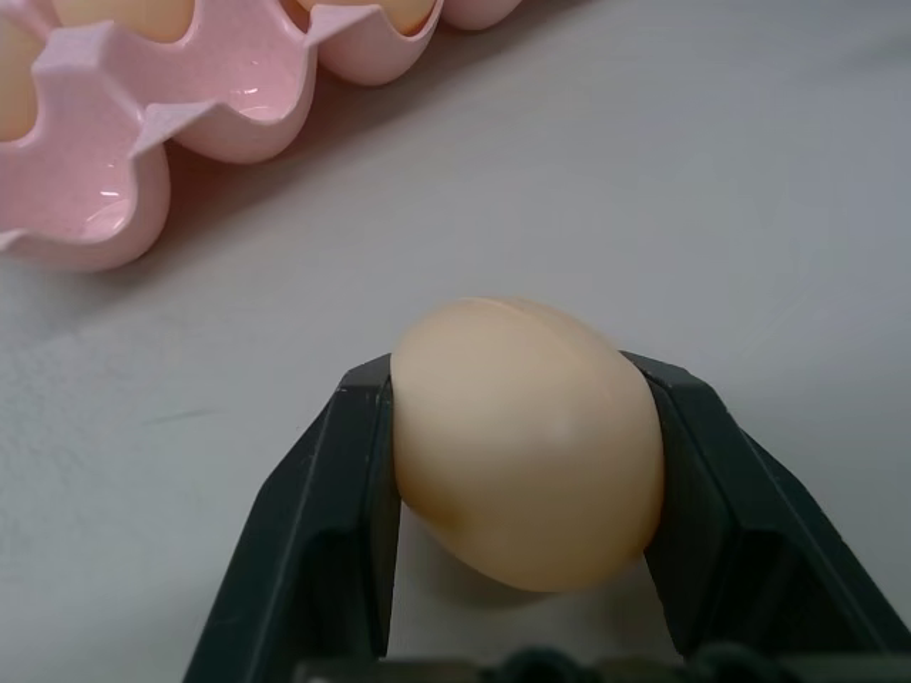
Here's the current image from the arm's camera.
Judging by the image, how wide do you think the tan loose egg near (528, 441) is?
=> 3.6 centimeters
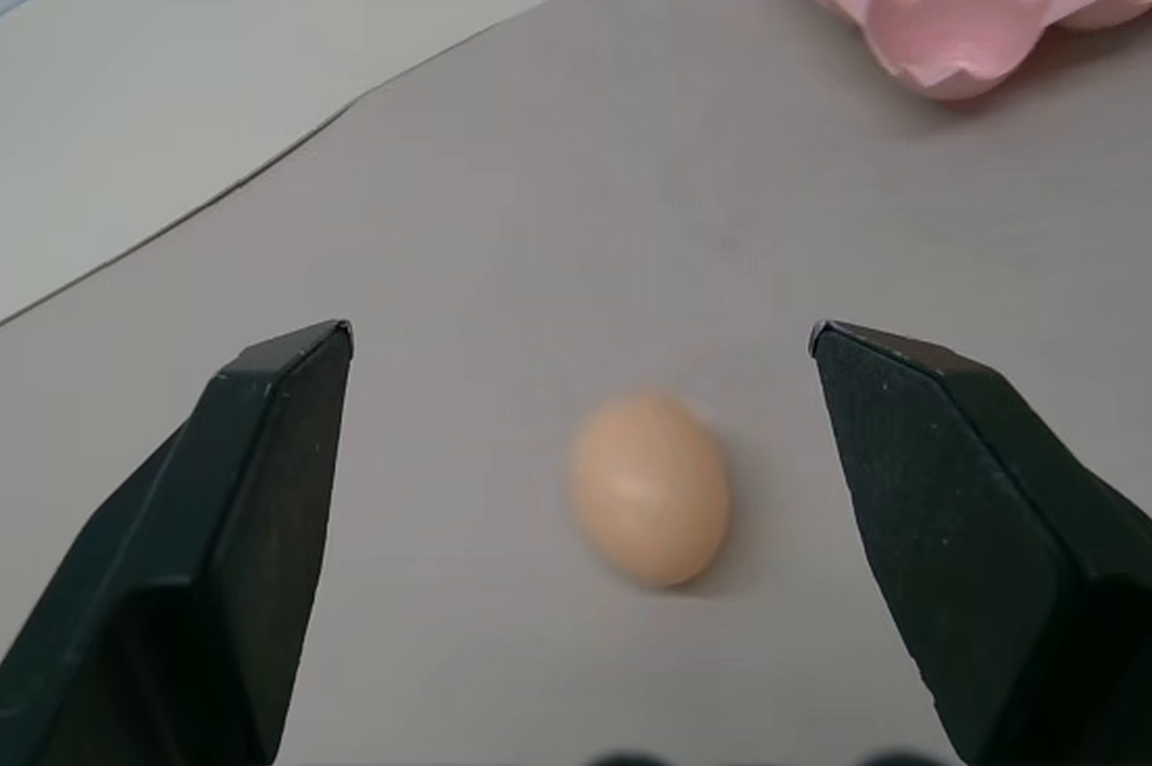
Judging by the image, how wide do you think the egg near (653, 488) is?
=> 3.8 centimeters
